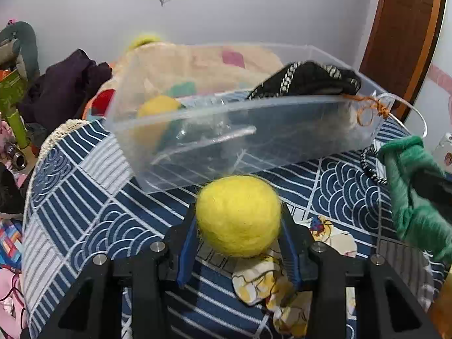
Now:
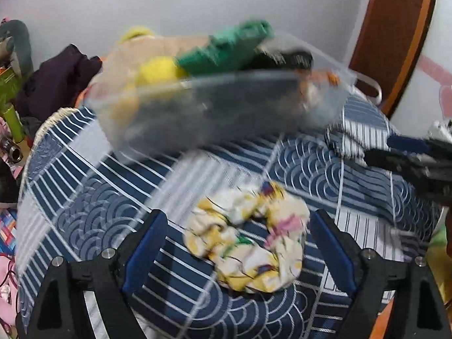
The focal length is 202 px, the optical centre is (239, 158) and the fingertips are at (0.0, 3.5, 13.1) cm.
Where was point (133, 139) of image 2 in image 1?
[159, 166]
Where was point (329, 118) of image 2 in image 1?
[364, 142]
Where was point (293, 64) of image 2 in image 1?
[340, 89]
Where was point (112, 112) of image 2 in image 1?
[136, 136]
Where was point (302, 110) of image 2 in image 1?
[342, 135]
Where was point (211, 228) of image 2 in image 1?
[266, 275]
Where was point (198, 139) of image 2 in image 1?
[233, 166]
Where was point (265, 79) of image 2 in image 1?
[308, 104]
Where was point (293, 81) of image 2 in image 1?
[336, 105]
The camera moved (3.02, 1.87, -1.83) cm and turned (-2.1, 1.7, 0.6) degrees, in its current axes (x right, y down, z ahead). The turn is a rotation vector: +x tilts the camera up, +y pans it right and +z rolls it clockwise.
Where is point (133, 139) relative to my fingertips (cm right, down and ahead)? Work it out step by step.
Same point in image 1: (159, 166)
Lens distortion: too large to triangulate
Depth by eye ≈ 15.4 cm
Right of the camera ≈ -9.0 cm
Down from the camera ≈ -1.6 cm
Offset = (right, down, depth) - fingertips = (-9.0, -1.6, 15.4) - (0.0, 3.5, 13.1) = (-9.0, -5.1, 2.3) cm
If I closed now, would that point be between the fingertips? no
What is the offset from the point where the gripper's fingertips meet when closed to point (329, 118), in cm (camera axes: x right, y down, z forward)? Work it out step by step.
Same point in image 1: (364, 142)
Lens distortion: too large to triangulate
Depth by eye ≈ 22.3 cm
Right of the camera ≈ 10.8 cm
Down from the camera ≈ -4.7 cm
Offset = (right, down, depth) - fingertips = (10.8, -4.7, 22.3) - (0.0, 3.5, 13.1) = (10.8, -8.2, 9.2) cm
If I closed now, would that point be between the fingertips? no
